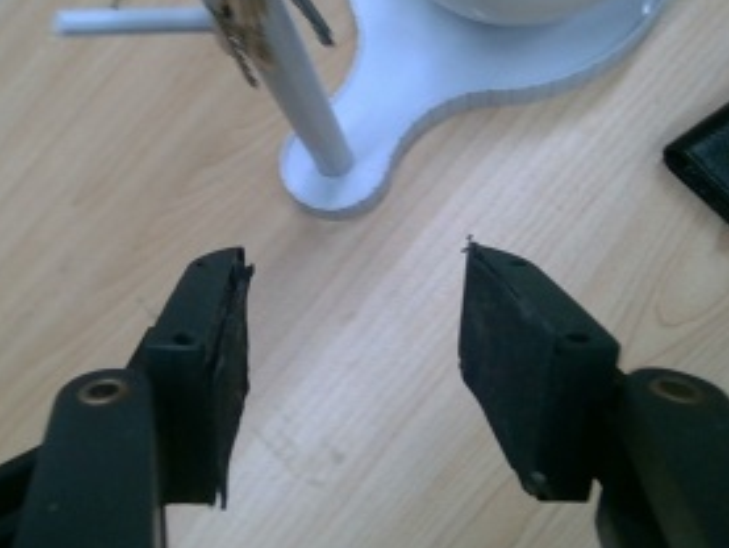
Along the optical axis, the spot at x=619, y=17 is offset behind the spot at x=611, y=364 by 21.4 centimeters.
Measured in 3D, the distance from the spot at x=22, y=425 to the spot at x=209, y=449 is 29.5 centimeters.
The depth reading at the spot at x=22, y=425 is 30.6 centimeters.
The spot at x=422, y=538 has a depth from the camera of 26.3 centimeters.
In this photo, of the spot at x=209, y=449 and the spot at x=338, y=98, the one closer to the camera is the spot at x=209, y=449.
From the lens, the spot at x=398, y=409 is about 27.7 centimeters away.
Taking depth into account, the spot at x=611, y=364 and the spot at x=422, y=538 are 21.6 centimeters apart.
